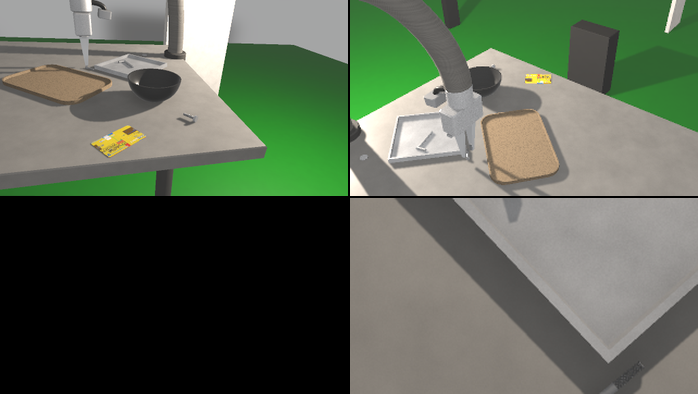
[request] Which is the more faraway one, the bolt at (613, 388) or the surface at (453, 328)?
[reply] the surface at (453, 328)
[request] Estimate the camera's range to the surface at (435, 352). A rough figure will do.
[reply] 17 cm
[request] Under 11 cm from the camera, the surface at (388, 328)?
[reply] no
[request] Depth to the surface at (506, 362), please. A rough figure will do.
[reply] 16 cm
